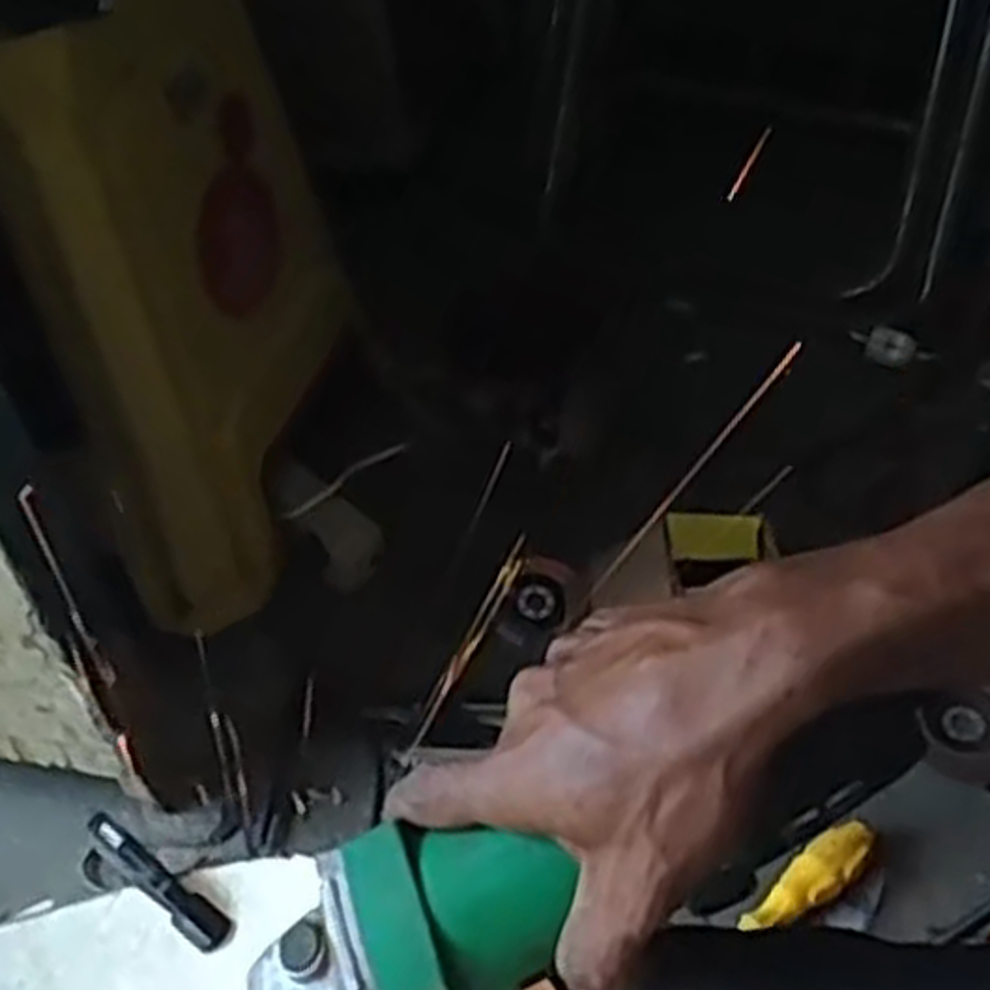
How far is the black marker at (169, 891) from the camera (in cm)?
52.8
